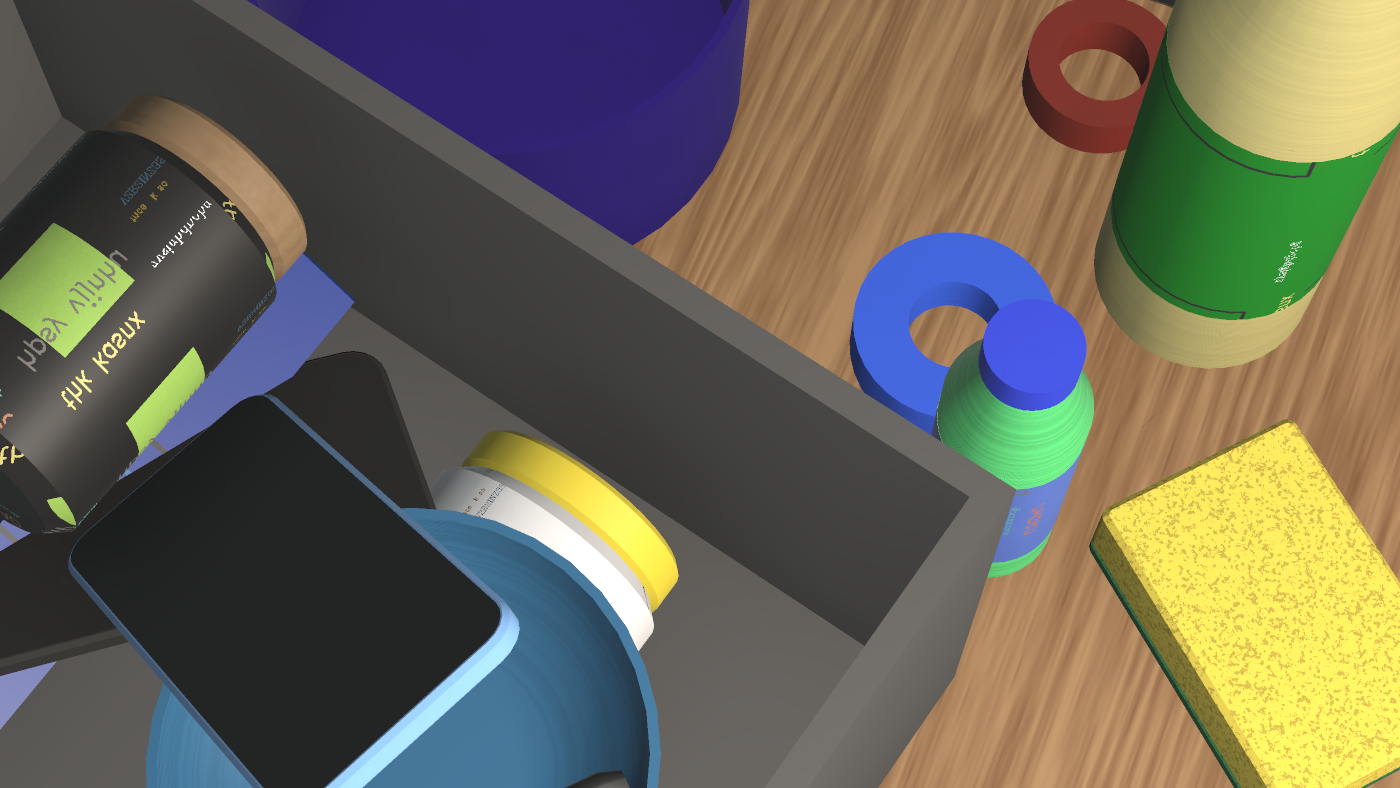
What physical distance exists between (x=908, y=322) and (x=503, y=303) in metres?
0.154

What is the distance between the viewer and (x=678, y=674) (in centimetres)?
88.4

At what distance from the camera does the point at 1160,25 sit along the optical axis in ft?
3.162

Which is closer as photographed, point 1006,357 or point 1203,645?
point 1006,357

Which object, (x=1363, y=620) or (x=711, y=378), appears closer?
(x=711, y=378)

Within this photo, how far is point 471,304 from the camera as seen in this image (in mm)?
855

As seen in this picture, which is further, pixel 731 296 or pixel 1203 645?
pixel 731 296

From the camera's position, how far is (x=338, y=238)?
883 millimetres

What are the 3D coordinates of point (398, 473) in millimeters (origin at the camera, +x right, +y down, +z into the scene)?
(-91, 24, 821)

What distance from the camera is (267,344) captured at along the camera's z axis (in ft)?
2.736

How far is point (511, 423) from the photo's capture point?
0.918 m

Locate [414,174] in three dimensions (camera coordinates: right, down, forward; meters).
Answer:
(-0.083, -0.064, 0.792)

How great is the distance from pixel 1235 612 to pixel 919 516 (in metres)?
0.151

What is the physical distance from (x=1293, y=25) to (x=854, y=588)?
0.732ft

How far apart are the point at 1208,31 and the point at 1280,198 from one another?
71mm

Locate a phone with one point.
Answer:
(291, 602)

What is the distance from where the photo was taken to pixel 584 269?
30.32 inches

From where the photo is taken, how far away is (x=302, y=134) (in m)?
0.824
